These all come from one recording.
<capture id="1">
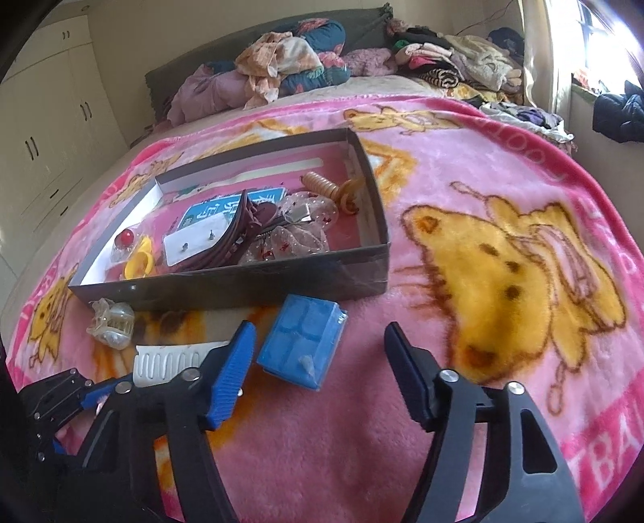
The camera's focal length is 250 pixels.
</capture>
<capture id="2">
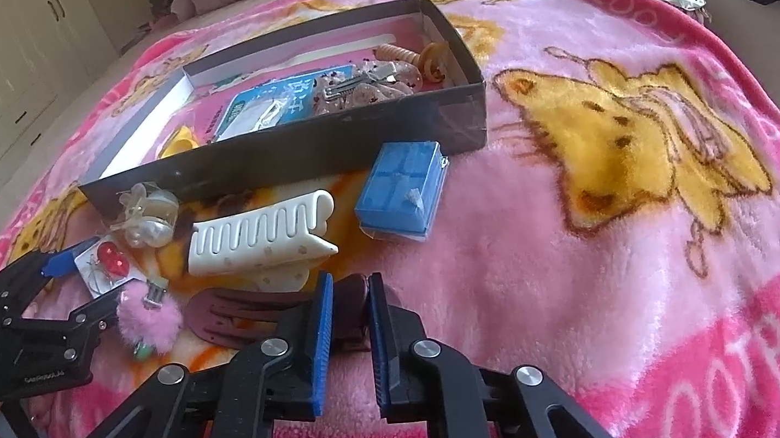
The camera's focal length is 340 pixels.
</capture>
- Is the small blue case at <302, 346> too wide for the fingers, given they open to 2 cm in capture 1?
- yes
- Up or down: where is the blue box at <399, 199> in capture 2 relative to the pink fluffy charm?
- up
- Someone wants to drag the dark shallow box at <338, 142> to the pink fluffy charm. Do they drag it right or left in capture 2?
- left
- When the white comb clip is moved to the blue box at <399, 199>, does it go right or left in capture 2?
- right
